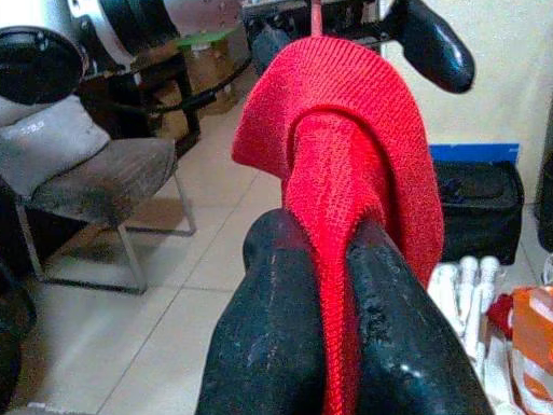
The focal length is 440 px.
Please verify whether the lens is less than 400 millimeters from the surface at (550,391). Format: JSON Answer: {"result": false}
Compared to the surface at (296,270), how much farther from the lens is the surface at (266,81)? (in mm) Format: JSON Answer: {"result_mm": 45}
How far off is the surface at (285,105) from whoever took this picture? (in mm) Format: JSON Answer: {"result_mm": 108}
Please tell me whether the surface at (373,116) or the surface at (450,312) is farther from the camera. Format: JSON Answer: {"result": "surface at (450,312)"}
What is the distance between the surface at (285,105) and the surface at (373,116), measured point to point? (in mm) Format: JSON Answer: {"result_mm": 23}
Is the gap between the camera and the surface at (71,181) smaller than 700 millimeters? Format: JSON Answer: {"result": false}
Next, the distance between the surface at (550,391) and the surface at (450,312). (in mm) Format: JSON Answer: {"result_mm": 256}
